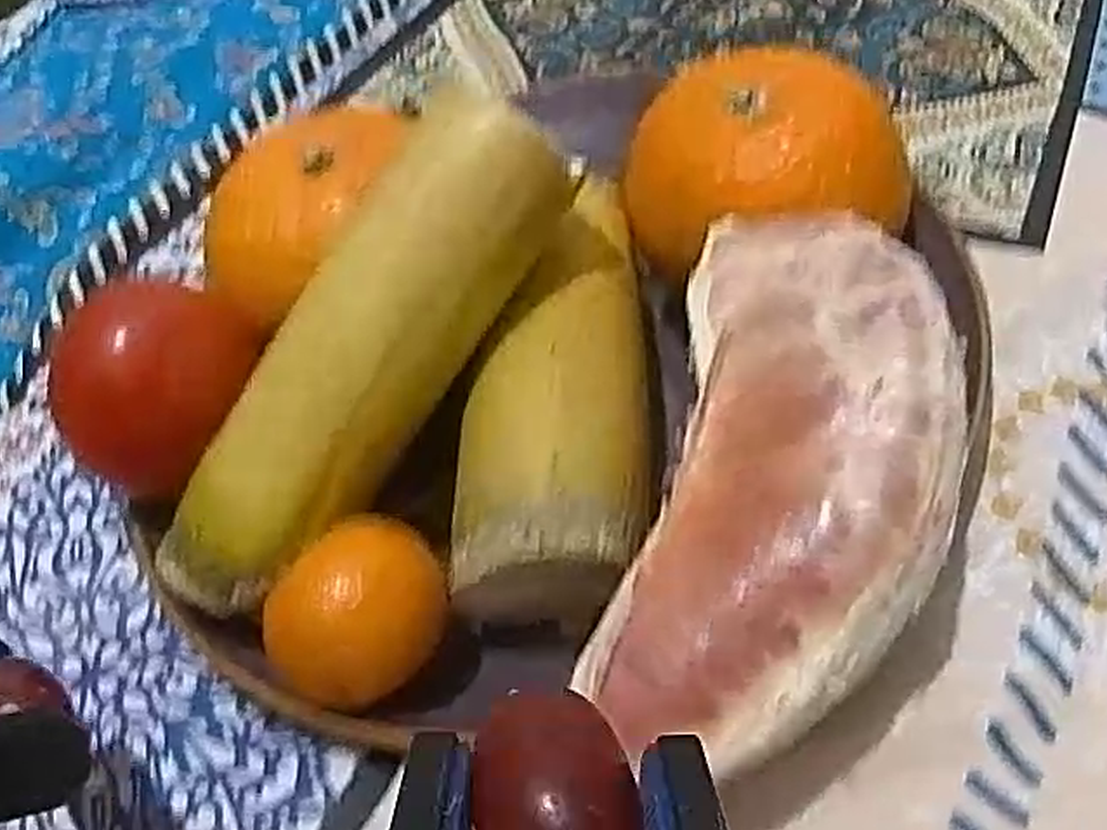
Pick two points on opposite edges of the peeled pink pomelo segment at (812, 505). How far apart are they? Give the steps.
Actual size ≈ 4.4 cm
Edges: (679, 466), (949, 545)
Apparent size = sqrt((949 - 679)^2 + (545 - 466)^2) = 281 px
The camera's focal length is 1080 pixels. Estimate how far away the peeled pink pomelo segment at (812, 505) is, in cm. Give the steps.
Depth = focal length * actual size / apparent size = 1080 * 4.4 / 281 = 16.9 cm
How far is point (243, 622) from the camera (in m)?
0.21
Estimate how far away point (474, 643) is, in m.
0.20
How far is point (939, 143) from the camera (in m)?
0.28
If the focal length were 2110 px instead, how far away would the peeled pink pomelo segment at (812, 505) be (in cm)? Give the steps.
Depth = focal length * actual size / apparent size = 2110 * 4.4 / 281 = 33.0 cm
